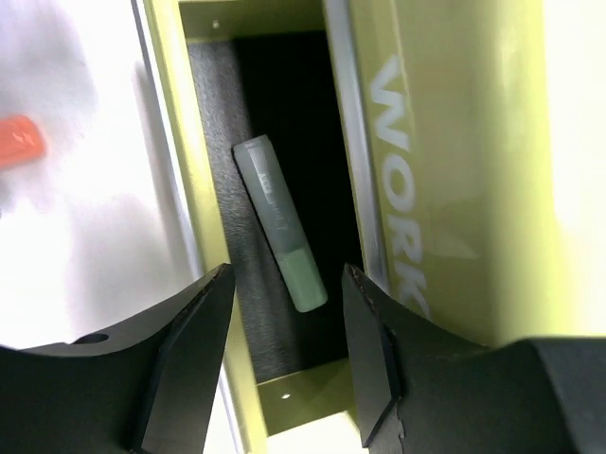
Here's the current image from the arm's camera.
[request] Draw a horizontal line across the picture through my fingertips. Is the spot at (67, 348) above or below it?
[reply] Below
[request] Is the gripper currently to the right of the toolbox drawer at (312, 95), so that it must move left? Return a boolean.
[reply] False
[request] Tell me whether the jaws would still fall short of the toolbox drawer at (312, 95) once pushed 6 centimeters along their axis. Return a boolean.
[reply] True
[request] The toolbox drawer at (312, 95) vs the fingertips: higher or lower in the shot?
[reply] Higher
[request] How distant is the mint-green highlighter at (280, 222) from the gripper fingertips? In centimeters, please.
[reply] roughly 8.4 centimeters
